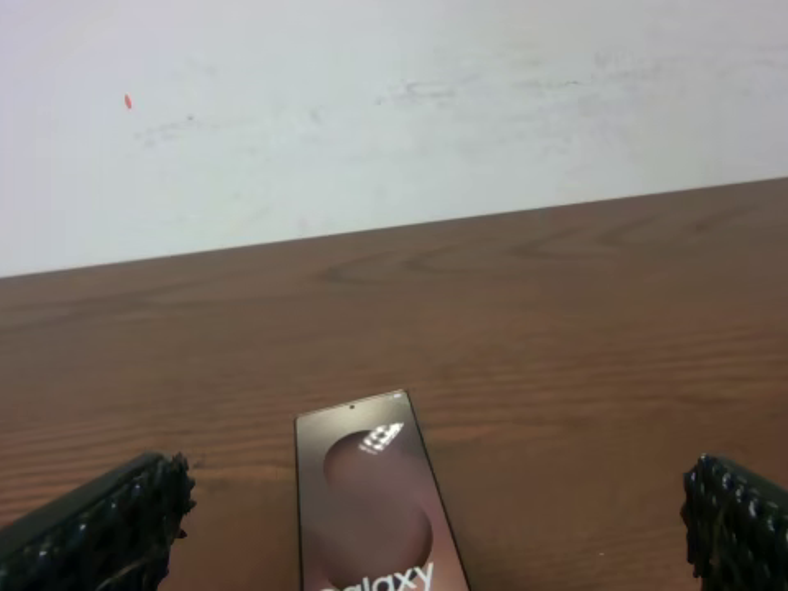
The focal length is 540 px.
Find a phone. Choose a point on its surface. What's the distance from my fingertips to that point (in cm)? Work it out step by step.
Where the fingertips would meet: at (431, 484), depth ≈ 9.5 cm
Phone: at (376, 540), depth ≈ 26.5 cm
Ahead = object depth - fingertip depth = 26.5 - 9.5 = 17.0 cm
Right of the fingertips ≈ -2.9 cm
Down from the fingertips ≈ 8.9 cm
Distance = √(ahead² + right² + down²) = √(17.0² + (-2.9)² + 8.9²) = 19.4 cm
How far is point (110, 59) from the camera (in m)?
0.505
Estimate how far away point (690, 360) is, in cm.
38.2
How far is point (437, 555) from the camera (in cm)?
25.6
